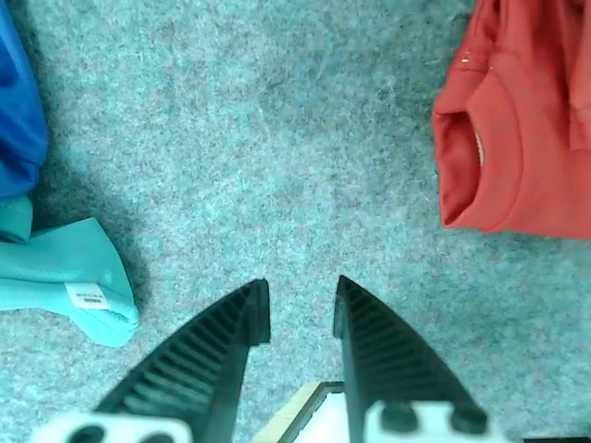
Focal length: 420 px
Which has the lower depth value, pixel x=301, y=101 or pixel x=265, y=405?
=> pixel x=301, y=101
Is it the case that pixel x=567, y=141 lies farther from the camera than pixel x=93, y=389?
=> Nope
Find the depth of pixel x=493, y=229. (in centimetres) Roughly is fine. Leave out the unit.
=> 18
